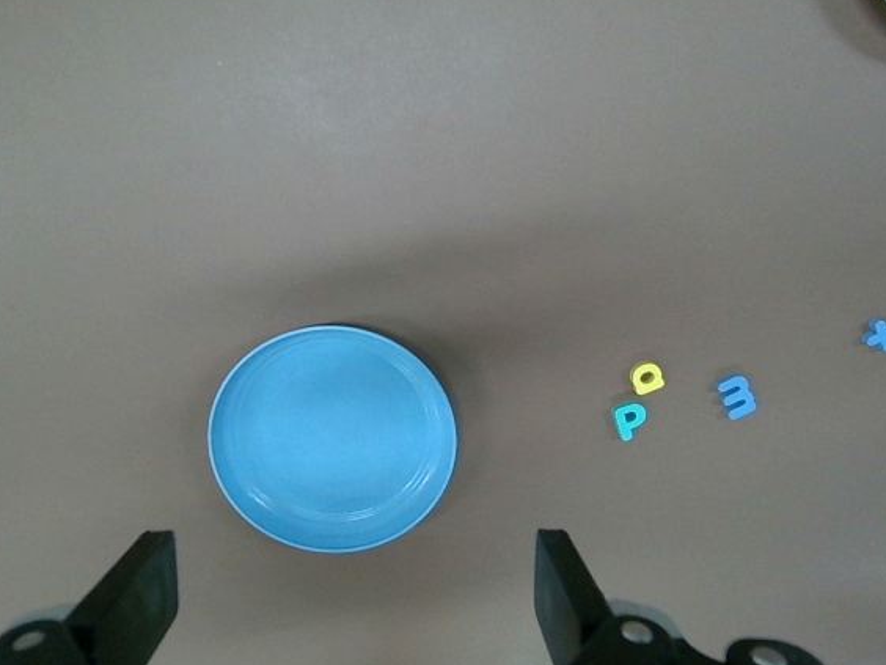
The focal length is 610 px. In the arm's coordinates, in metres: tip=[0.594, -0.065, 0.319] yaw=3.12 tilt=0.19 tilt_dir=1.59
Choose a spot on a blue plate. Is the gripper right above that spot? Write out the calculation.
Blue plate: pixel (333, 437)
Spot straight below the gripper: (378, 279)
Offset right in the image ≈ -0.040 m
Offset up in the image ≈ -0.131 m
Image right, in the arm's axes = (cos(yaw), sin(yaw)) = (cos(3.12), sin(3.12)) = (-1.000, 0.022)
Image up, in the arm's axes = (-sin(yaw), cos(yaw)) = (-0.022, -1.000)
Move = offset right × image right + offset up × image up = -0.040 × (-1.000, 0.022) + (-0.131) × (-0.022, -1.000) = (0.043, 0.130) m
Goal = tip + move = (0.594, -0.065) + (0.043, 0.130) = (0.637, 0.065) m
Length of the move = √(0.043² + 0.130²) = 0.137 m
Lined up (within 0.02 m)? 0.137 ≥ 0.02, so no
